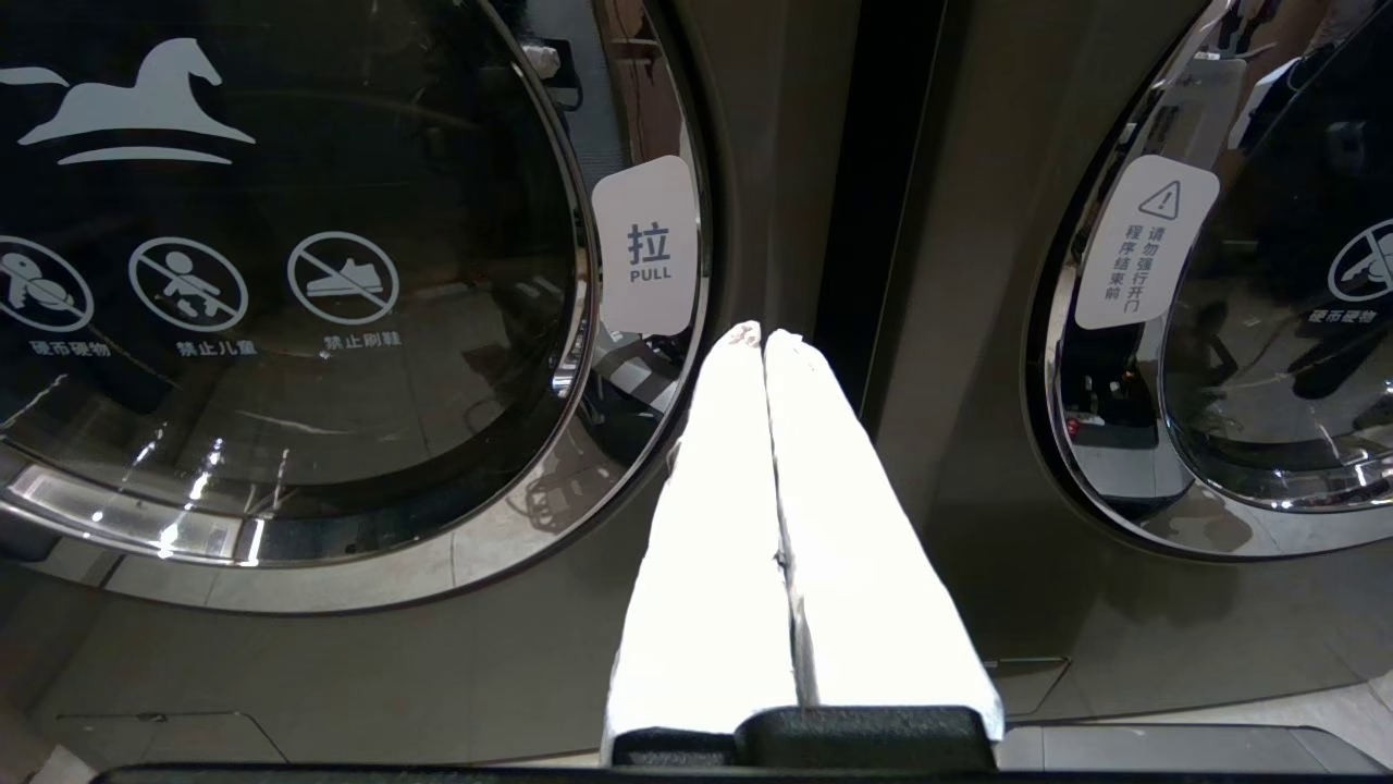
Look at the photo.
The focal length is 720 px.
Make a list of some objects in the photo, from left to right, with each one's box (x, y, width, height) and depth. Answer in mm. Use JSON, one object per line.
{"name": "dark gray washing machine", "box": [0, 0, 859, 781], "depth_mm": 401}
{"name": "dark gray washing machine", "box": [849, 0, 544, 720], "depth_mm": 442}

